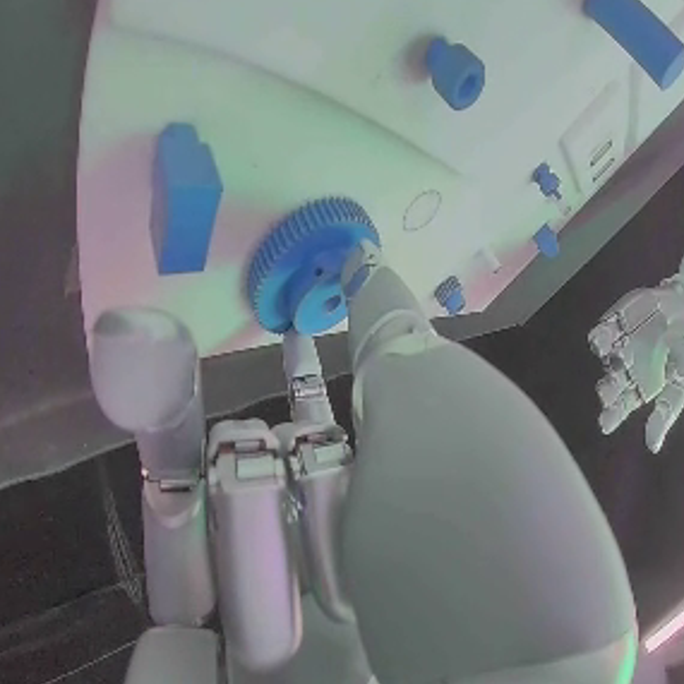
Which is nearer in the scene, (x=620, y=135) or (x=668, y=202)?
(x=620, y=135)

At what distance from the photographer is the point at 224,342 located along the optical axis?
156 mm

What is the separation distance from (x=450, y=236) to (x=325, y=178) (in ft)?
0.38

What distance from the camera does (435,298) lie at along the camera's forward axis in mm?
259

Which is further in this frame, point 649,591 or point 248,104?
point 649,591

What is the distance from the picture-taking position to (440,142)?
0.397 feet

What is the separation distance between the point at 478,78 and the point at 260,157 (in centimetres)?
6.5

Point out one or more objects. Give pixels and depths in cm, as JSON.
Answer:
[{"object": "blue gear", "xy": [318, 265], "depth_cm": 12.0}]

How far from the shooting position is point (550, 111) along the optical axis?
13.7 cm

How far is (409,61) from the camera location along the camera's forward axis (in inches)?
3.33

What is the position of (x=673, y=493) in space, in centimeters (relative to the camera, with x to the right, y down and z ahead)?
(109.7, 38.3, 65.7)

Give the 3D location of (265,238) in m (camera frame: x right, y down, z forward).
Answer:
(-0.029, -0.031, 0.121)

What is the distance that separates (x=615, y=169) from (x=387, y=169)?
0.30m

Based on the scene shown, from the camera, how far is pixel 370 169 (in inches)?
4.79

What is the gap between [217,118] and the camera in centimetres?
7.7

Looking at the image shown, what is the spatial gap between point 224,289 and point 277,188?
4.2cm

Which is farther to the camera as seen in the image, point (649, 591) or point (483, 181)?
point (649, 591)

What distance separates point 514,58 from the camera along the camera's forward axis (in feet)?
0.32
